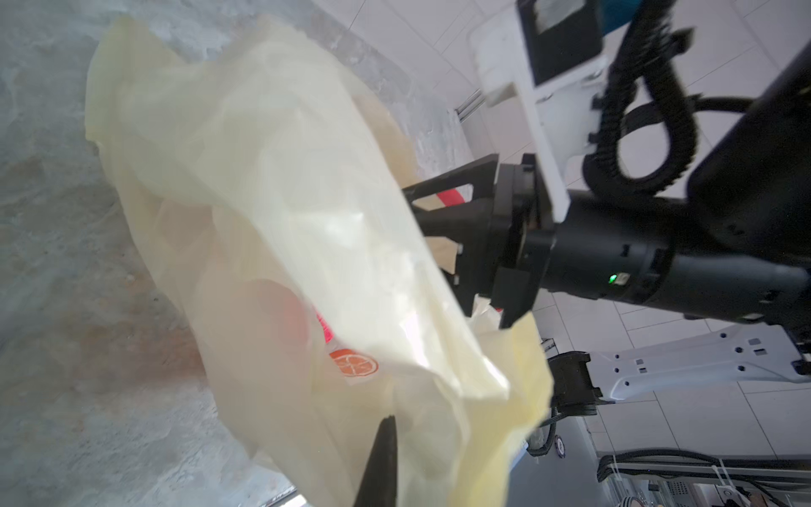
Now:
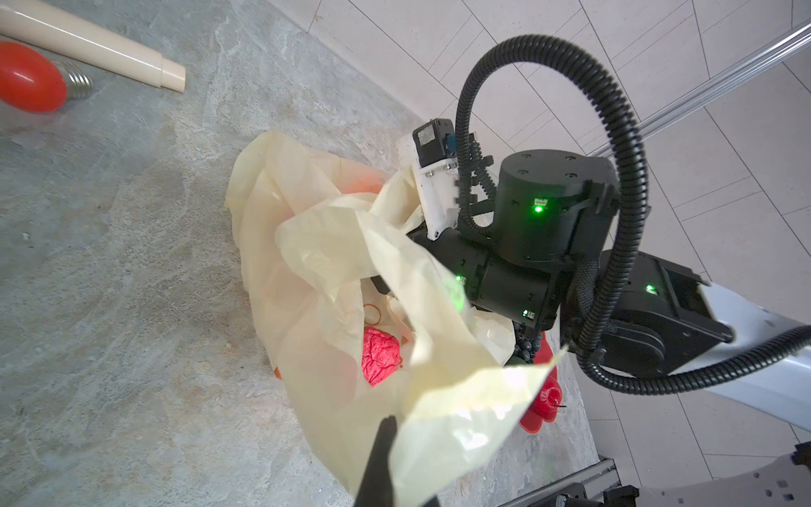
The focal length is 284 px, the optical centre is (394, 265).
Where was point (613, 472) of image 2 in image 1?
[554, 348]
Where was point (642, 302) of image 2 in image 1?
moved
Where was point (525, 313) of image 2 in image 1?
moved
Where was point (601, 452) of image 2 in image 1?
[544, 336]
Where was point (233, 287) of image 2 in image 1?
[121, 210]
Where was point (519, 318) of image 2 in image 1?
moved
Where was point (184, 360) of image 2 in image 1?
[68, 297]
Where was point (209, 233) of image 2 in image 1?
[66, 144]
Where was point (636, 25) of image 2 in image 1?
out of view
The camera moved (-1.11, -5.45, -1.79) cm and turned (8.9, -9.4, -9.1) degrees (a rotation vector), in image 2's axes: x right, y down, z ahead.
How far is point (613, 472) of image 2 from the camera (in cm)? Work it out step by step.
Same point in image 1: (554, 348)
Lens distortion: small, but non-square pixels can throw off triangulation
Depth by eye ≈ 66.4 cm
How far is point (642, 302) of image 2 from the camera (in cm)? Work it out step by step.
Same point in image 1: it moved, so can't triangulate
Depth by eye ≈ 18.3 cm
